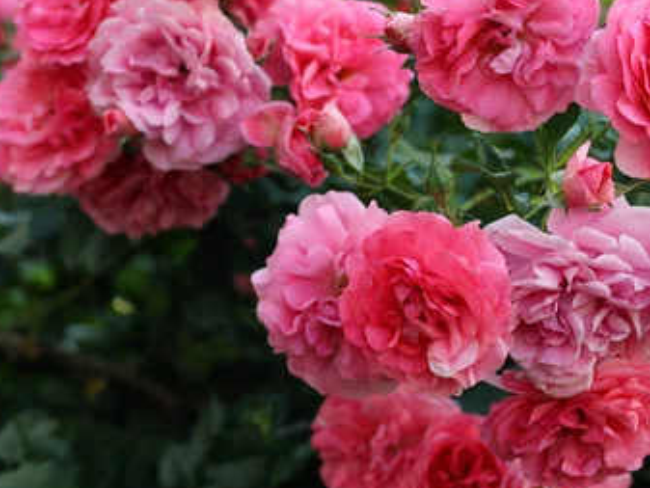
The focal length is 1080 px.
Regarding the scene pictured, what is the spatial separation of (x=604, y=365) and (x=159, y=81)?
0.99 feet

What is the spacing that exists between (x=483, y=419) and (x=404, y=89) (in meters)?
0.21

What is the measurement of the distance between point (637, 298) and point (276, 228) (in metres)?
0.33

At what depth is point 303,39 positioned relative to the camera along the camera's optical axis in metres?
0.64

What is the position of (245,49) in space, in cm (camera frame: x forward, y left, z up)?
(65, 5, 12)

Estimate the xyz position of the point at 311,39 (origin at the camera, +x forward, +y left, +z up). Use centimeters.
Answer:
(64, 1, 12)

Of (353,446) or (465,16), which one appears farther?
(353,446)

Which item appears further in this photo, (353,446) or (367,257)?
(353,446)

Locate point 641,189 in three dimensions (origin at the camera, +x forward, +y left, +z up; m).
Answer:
(0.62, -0.18, 0.03)

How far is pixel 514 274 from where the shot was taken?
520 millimetres

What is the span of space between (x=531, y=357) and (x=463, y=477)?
17 centimetres

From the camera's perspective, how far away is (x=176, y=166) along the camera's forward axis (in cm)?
66

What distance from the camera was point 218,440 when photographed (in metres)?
0.90

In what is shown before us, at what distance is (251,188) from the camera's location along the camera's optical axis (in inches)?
31.3

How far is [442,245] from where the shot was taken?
0.51 meters

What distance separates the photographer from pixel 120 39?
65 centimetres

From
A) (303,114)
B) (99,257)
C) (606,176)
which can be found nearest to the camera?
(606,176)

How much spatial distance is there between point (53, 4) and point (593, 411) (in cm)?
42

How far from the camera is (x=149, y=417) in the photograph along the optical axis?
3.60 ft

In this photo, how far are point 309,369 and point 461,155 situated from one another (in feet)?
0.61

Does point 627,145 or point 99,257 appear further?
point 99,257

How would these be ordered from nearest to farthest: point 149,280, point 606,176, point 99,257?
point 606,176
point 99,257
point 149,280

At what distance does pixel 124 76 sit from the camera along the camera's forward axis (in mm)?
649
